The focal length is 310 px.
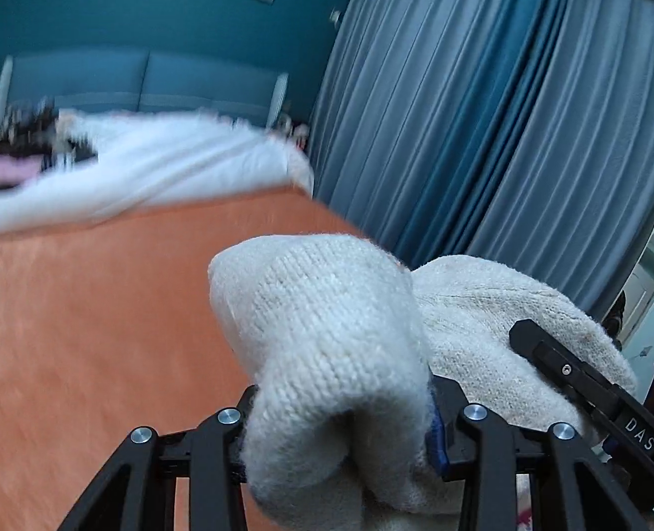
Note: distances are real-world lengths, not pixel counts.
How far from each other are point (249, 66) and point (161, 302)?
173.4 centimetres

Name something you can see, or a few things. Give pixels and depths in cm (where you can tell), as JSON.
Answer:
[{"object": "cream knitted wool garment", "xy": [331, 351]}, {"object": "white duvet", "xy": [160, 166], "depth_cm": 101.4}, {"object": "orange fleece blanket", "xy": [75, 331]}]

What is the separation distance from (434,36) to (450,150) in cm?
71.7

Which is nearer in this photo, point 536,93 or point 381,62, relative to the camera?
point 536,93

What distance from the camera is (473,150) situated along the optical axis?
1.306m

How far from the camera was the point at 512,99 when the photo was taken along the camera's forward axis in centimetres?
110.7

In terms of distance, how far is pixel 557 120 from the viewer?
966mm

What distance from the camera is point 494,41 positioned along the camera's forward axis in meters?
1.033

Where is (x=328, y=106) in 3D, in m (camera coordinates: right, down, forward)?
(-0.009, -1.209, 2.123)

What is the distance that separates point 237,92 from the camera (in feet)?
5.633

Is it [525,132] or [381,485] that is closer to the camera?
[381,485]

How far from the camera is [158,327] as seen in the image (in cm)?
59.2

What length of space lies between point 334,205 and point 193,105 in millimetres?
1179

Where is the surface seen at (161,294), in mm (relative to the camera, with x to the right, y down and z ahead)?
(-410, 67, 681)

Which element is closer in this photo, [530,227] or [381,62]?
[530,227]

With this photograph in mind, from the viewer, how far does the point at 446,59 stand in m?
1.277

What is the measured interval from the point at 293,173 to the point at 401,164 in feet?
2.009

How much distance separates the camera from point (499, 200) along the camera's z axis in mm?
1270
